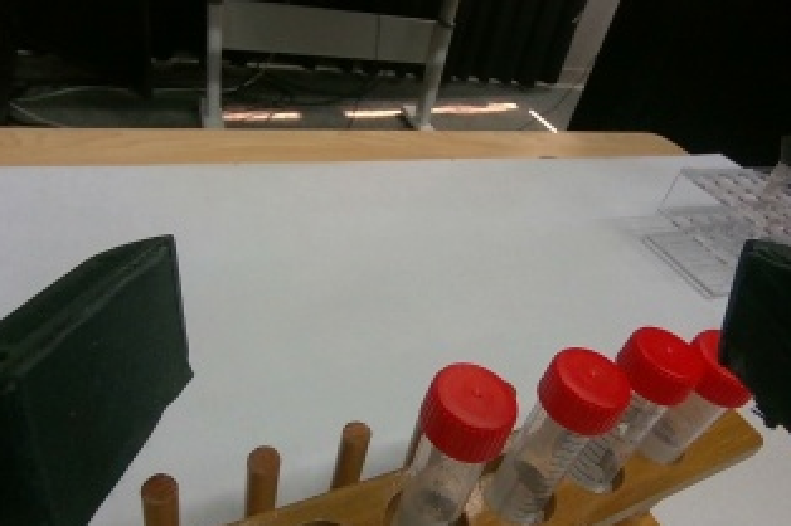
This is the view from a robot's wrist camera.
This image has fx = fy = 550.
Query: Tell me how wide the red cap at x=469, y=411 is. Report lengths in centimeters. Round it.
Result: 2
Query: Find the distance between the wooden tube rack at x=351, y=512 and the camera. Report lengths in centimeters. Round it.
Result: 14
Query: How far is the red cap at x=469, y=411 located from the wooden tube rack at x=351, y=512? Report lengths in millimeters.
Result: 51
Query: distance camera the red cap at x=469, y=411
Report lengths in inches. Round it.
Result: 5
